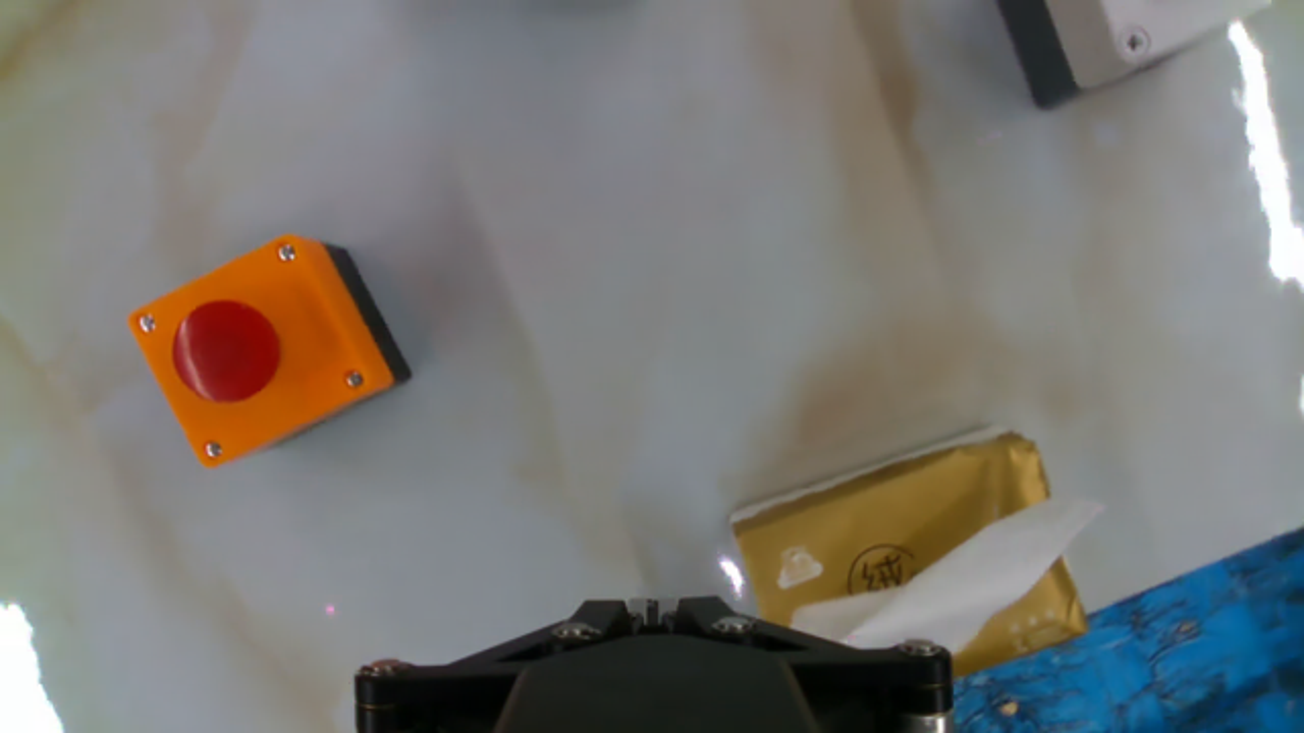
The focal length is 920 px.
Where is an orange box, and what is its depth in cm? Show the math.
Position in the image: (269, 349)
Opposite edges: (167, 397), (369, 295)
Size in pixels = √((369 − 167)² + (397 − 295)²) = 226 px
Actual size ≈ 9.5 cm
Distance = focal length × actual size ÷ size in pixels = 920 × 9.5 ÷ 226 = 38.7 cm
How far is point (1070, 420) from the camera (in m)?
0.447
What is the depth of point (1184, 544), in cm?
45.1
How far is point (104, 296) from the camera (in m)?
0.442
